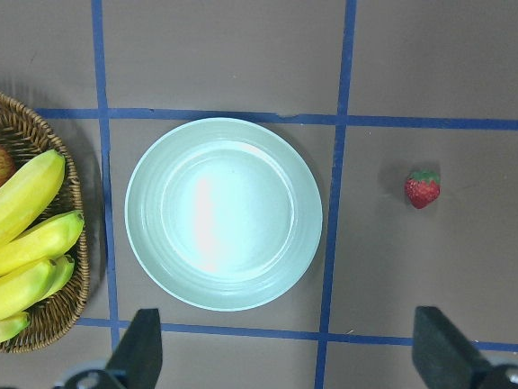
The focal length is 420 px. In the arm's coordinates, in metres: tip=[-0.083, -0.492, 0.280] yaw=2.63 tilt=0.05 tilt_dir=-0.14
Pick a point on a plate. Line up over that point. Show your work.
Plate: pixel (224, 213)
Spot straight below the gripper: (287, 193)
Gap right in the image ≈ -0.065 m
Gap up in the image ≈ -0.021 m
Image right, in the arm's axes = (cos(yaw), sin(yaw)) = (cos(2.63), sin(2.63)) = (-0.872, 0.490)
Image up, in the arm's axes = (-sin(yaw), cos(yaw)) = (-0.490, -0.872)
Move = gap right · image right + gap up · image up = -0.065 · (-0.872, 0.490) + (-0.021) · (-0.490, -0.872) = (0.067, -0.014) m
Goal = tip + move = (-0.083, -0.492) + (0.067, -0.014) = (-0.016, -0.506) m
Length of the move = √(0.067² + (-0.014)²) = 0.068 m
Lined up before the move (within 0.02 m)? 0.068 ≥ 0.02, so no
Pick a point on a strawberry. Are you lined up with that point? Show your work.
Strawberry: pixel (422, 184)
Spot straight below the gripper: (287, 193)
Gap right in the image ≈ 0.126 m
Gap up in the image ≈ 0.010 m
Image right, in the arm's axes = (cos(yaw), sin(yaw)) = (cos(2.63), sin(2.63)) = (-0.872, 0.490)
Image up, in the arm's axes = (-sin(yaw), cos(yaw)) = (-0.490, -0.872)
Move = gap right · image right + gap up · image up = 0.126 · (-0.872, 0.490) + 0.010 · (-0.490, -0.872) = (-0.115, 0.053) m
Goal = tip + move = (-0.083, -0.492) + (-0.115, 0.053) = (-0.198, -0.439) m
Length of the move = √((-0.115)² + 0.053²) = 0.127 m
Lined up (within 0.02 m)? 0.127 ≥ 0.02, so no
